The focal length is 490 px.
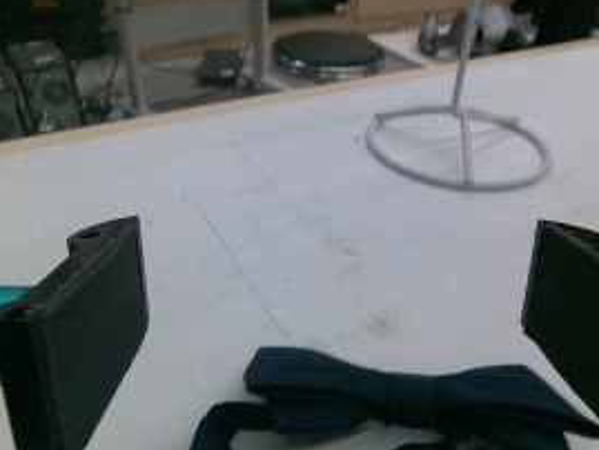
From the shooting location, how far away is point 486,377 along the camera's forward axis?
0.181 m

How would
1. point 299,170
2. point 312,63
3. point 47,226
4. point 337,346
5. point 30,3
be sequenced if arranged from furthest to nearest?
1. point 30,3
2. point 312,63
3. point 299,170
4. point 47,226
5. point 337,346

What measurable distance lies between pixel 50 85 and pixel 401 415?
1591 mm

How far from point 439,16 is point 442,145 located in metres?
3.110

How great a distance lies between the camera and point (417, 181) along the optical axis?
13.31 inches

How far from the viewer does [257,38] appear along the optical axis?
2023mm

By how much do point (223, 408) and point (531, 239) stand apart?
206 millimetres

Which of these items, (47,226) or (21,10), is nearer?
(47,226)

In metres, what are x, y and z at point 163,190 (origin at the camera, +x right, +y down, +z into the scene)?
(-0.091, -0.023, 0.321)

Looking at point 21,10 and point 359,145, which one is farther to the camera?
point 21,10

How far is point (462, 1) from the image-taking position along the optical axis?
3.190 m

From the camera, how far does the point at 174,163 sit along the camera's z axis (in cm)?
35.1

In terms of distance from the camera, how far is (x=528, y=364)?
21.3 centimetres

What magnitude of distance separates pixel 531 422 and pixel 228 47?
2663 millimetres

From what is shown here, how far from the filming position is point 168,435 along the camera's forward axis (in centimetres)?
18.2

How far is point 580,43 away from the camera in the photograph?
27.30 inches

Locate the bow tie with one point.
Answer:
(415, 399)

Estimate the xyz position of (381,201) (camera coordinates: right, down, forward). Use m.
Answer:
(0.053, -0.015, 0.316)
